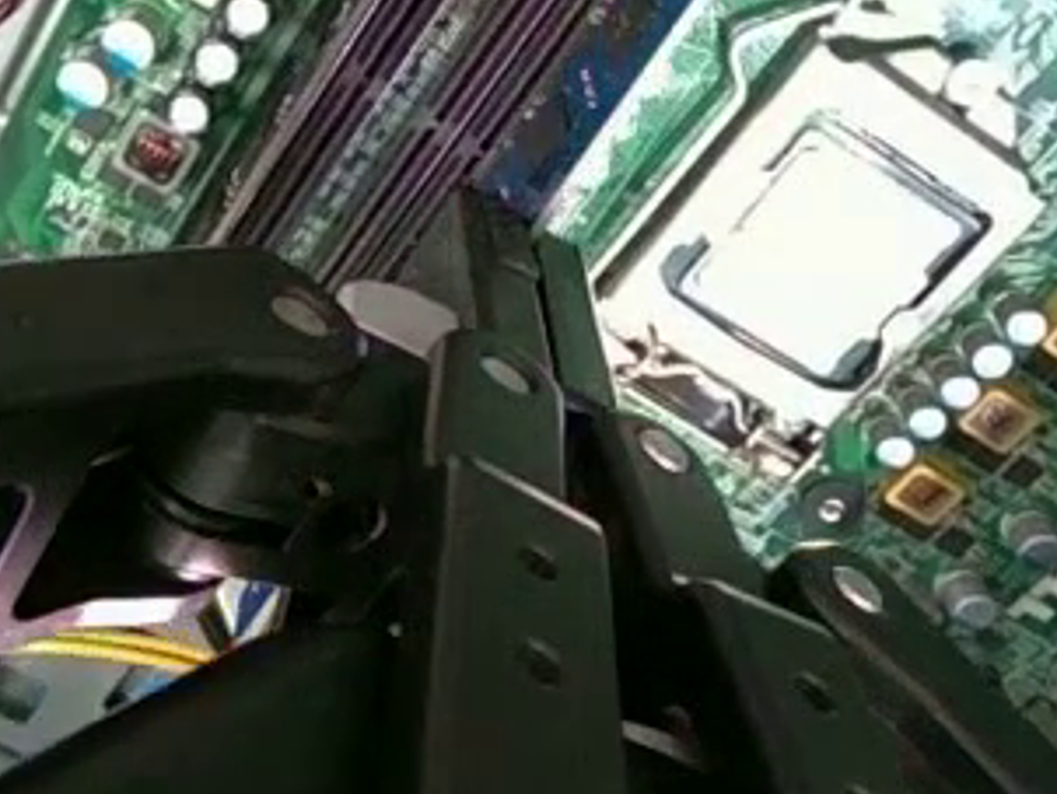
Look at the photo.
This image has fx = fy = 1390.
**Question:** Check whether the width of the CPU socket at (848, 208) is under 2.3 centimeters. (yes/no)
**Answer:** No.

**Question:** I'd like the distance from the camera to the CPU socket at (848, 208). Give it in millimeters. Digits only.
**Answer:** 213

